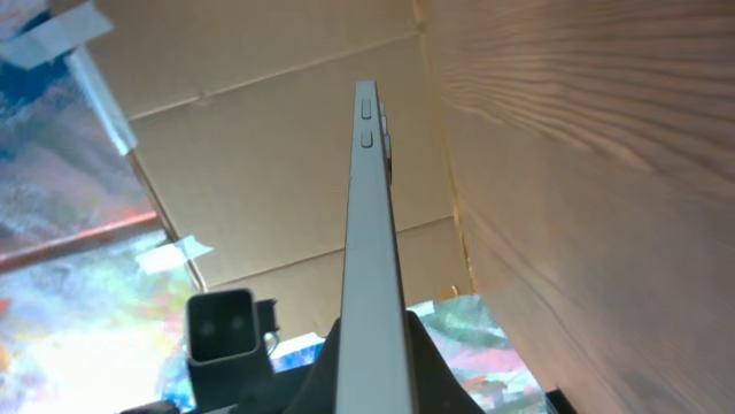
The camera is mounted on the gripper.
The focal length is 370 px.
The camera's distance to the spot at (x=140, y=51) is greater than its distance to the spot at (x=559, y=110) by 12 inches.
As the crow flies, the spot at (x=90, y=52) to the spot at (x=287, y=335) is 27 inches.
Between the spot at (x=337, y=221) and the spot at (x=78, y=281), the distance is 22 inches.
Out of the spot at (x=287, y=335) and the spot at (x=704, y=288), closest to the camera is the spot at (x=704, y=288).
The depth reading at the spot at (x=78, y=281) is 31 inches.
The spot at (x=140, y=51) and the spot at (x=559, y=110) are 26 inches apart.
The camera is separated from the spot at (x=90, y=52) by 25 inches.
